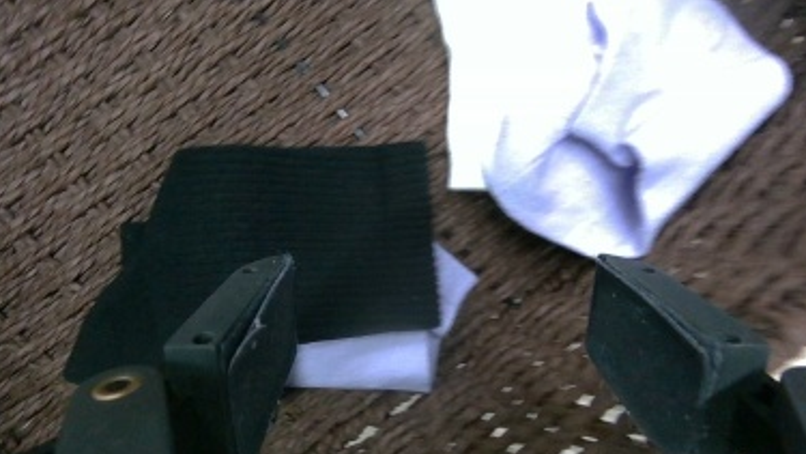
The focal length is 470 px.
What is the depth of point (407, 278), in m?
0.176
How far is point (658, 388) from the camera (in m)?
0.076
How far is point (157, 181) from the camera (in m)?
0.186
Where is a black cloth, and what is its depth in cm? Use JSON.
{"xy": [297, 233], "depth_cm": 16.8}
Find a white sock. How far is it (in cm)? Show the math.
Location: (607, 117)
Edge pixels: (448, 128), (757, 128)
Span in the image = 757 − 448 = 309 px
Actual span ≈ 11.7 cm
Distance = focal length × actual span ÷ span in the image = 470 × 11.7 ÷ 309 = 17.8 cm
